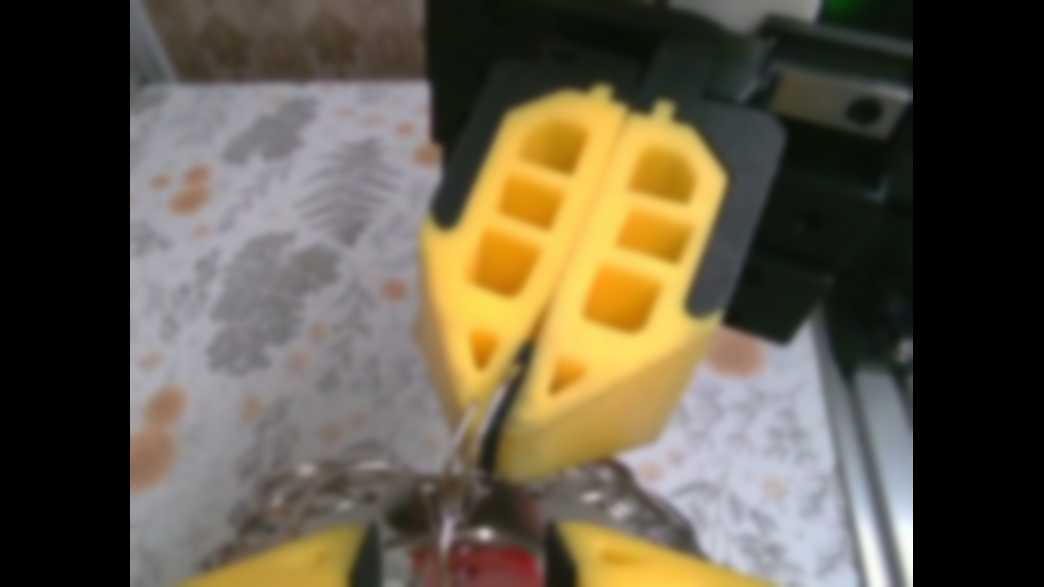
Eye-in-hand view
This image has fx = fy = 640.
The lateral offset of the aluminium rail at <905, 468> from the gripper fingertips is 0.257 meters to the right.
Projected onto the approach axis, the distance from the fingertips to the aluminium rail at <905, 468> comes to 0.219 meters.
